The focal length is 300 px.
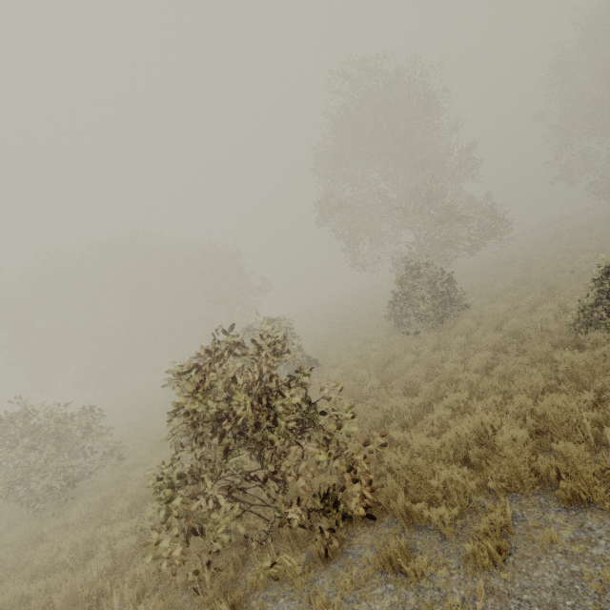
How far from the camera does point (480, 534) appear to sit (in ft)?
13.4

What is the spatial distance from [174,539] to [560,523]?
17.0ft

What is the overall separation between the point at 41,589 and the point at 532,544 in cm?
873

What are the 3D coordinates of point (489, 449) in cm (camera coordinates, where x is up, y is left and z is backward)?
(-274, -350, -579)

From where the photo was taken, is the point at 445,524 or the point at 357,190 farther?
the point at 357,190

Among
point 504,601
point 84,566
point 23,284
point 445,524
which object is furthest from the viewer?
point 23,284

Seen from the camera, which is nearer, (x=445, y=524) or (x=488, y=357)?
(x=445, y=524)

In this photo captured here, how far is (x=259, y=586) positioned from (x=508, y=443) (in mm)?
4455

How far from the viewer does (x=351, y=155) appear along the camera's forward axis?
23.5 meters

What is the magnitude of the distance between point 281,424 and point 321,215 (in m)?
22.8

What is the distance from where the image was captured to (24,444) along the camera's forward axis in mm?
10266

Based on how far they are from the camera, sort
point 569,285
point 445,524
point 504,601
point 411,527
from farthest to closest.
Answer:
point 569,285 > point 411,527 > point 445,524 > point 504,601

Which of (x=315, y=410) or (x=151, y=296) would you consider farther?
(x=151, y=296)

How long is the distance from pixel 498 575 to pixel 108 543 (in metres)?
7.81

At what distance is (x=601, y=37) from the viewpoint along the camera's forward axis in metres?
22.9

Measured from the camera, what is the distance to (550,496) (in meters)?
4.23

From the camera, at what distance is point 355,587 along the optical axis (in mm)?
3973

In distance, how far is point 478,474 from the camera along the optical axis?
5207 mm

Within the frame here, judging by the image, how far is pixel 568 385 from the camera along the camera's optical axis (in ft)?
21.2
